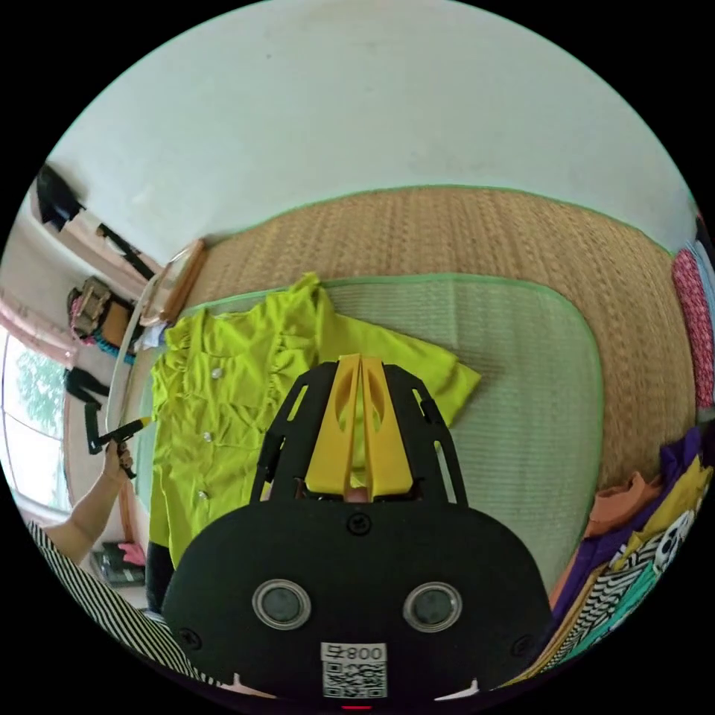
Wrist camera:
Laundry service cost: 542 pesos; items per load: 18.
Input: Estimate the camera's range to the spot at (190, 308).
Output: About 58.0 cm.
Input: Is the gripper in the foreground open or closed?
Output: Closed, or very nearly so.
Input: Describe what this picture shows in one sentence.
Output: A hand-held gripper with yellow fingertips is in front of a lime-green ruffled top laid out on woven mats, with other clothes around the edges and a person's hand holding another device on the left.
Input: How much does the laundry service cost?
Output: The laundry service costs 542 pesos.
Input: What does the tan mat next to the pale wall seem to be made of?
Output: It seems to be made of woven straw or a similar plant fibre.
